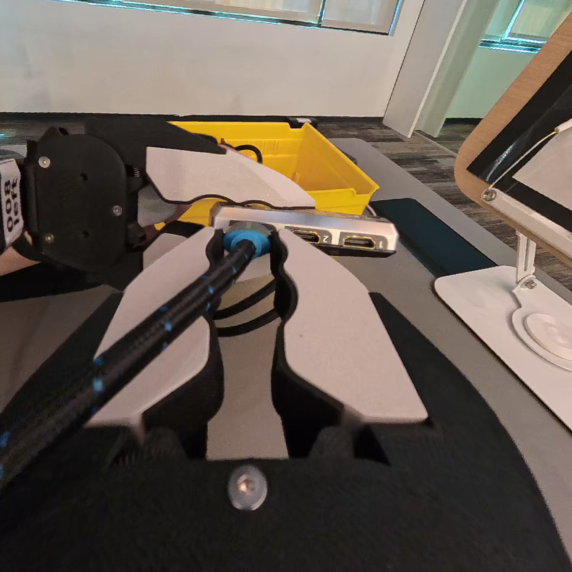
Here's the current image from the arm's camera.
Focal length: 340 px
- What's the extra depth of point (145,11) beyond point (73,317), in mm? Leave out the unit.
= 1701
- How far into the scene is point (568,330), counting from the camera, in mm? Leave out the unit.
= 423
- what is distance of point (561,247) to the camera
Use mm. Leave out the unit.
= 299
- How far does point (158,146) lie from the point of view of this shot, in mm? Leave out the unit.
= 159
- How much further from the camera does point (388,42) appear to be than point (37,319), in mm? Leave out the unit.
= 2585
